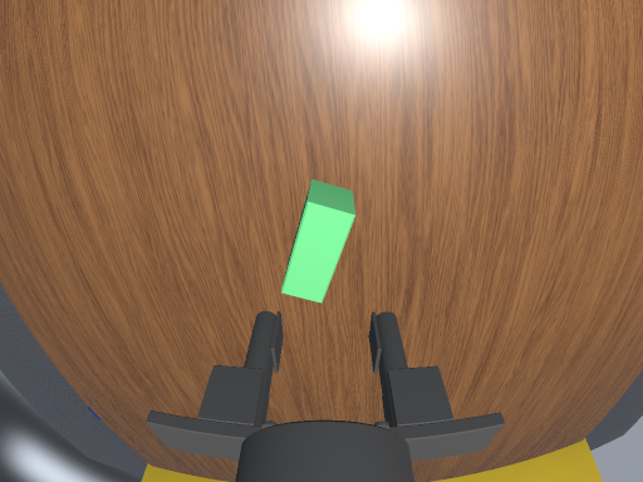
Q1. depth from camera for the block seen at (319,241)
(in centimetres) Digits only.
A1. 19.0

Q2. Estimate the camera's range to pixel (49,347). (in centimetres) Digits only.
A2. 34.9

Q3. What is the distance between pixel (329,103) and the block seen at (319,241), measured point to point (centimetres)? Digits only.
A3. 8.7

Q4. Pixel (281,129) is how far from the camera (centimetres)? Digits only.
A4. 19.9

Q5. How far is it from pixel (281,129) over to pixel (63,48) (centimetres)? Digits only.
A5. 19.8

Q6. What is the depth value of pixel (549,359) (centimetres)? Digits only.
A6. 30.7

Q7. What's the z-distance of pixel (63,48) from the camera (centimetres)? Digits only.
A7. 16.2

